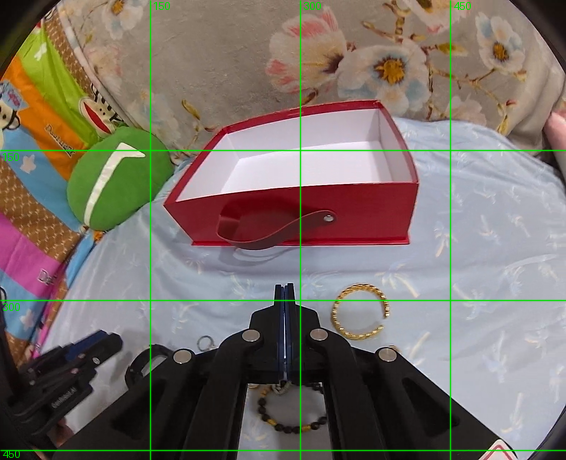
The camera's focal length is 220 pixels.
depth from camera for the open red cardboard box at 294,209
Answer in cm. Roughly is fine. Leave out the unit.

24

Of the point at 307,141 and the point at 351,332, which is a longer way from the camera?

point at 307,141

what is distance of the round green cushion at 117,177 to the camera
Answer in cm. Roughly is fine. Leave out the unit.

47

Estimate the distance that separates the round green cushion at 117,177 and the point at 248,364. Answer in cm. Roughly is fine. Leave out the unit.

65

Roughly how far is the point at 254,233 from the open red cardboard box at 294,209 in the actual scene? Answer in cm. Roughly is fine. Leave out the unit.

6

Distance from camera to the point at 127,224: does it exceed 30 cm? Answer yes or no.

Yes.

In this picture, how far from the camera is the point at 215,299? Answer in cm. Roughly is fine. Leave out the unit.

25

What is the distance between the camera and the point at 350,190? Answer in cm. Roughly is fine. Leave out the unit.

20

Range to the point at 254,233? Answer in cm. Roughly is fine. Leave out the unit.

27

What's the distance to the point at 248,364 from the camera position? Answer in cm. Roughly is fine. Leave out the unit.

7

